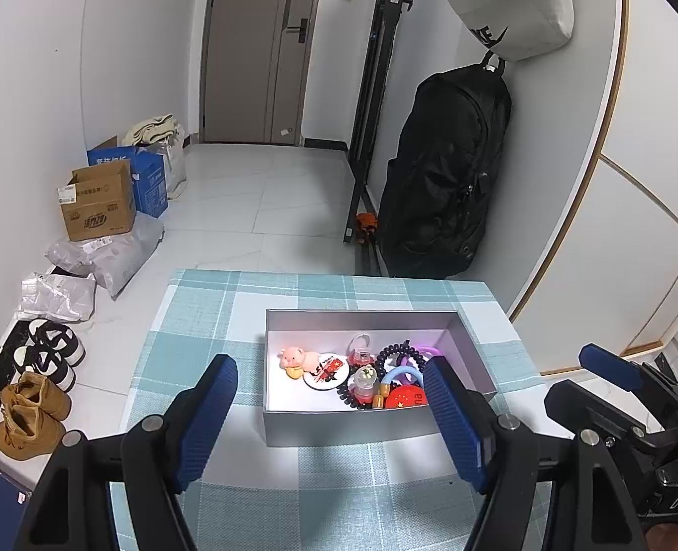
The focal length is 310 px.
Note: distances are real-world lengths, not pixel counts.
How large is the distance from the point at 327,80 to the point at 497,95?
6.623 feet

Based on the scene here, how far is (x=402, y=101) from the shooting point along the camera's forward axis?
40.11 inches

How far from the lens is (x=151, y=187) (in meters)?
1.081

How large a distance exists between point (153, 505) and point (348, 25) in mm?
2552

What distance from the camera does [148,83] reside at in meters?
1.221

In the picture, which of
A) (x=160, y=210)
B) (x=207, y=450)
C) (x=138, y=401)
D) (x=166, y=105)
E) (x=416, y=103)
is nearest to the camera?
(x=207, y=450)

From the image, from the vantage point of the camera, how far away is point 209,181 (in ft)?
5.187

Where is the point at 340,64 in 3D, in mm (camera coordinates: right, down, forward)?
(24, -1600, 1933)

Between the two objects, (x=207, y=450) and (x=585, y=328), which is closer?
(x=207, y=450)

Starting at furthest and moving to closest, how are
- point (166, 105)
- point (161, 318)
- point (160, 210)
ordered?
point (166, 105)
point (160, 210)
point (161, 318)

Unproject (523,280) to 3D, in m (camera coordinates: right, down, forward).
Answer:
(0.312, 0.007, 0.450)

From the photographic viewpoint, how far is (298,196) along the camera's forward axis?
1.566m

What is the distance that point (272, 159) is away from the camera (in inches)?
78.49

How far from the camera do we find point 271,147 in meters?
2.238

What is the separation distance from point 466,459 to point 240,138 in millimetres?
2593

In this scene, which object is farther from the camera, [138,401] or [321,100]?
[321,100]

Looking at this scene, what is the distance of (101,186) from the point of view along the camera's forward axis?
752 mm

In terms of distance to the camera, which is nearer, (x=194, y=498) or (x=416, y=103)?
(x=194, y=498)

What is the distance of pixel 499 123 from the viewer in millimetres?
427

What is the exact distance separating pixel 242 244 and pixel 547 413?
1.168 meters

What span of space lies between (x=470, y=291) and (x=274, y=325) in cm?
29.1

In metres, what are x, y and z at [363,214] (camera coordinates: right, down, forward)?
(0.107, -0.265, 1.310)

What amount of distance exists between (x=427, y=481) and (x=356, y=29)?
8.332ft
